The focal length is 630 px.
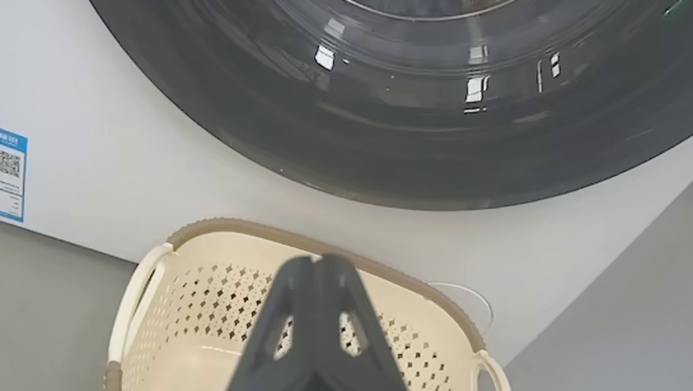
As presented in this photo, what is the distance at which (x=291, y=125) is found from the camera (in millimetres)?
441

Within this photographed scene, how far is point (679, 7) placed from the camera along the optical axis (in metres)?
0.373

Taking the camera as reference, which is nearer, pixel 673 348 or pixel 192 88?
pixel 192 88

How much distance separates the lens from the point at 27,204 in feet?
1.837

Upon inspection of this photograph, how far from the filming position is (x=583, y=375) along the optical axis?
766mm

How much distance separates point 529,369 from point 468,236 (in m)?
0.265

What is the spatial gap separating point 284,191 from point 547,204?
22.5 centimetres

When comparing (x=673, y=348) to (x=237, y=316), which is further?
(x=673, y=348)

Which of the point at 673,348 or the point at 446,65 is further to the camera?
the point at 673,348

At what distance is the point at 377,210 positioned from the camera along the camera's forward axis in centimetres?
54.5

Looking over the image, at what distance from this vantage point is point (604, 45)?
1.314 ft

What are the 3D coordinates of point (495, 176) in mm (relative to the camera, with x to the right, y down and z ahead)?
(108, -13, 451)

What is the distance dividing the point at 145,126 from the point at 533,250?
1.162 ft

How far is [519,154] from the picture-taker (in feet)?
1.452

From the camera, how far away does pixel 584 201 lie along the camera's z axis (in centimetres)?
52.8

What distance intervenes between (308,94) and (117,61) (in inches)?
6.04

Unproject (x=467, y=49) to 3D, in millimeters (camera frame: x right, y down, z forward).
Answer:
(87, -103, 440)

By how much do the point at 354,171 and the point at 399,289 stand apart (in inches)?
6.14

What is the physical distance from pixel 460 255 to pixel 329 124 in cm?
20.6

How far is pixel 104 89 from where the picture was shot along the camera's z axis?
0.478 meters

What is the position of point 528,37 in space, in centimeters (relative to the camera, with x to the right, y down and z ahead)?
(12.6, -10.8, 42.5)
